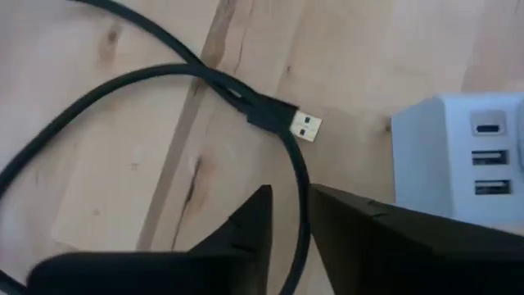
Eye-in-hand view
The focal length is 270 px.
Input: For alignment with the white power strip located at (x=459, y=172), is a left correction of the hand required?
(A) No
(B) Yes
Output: A
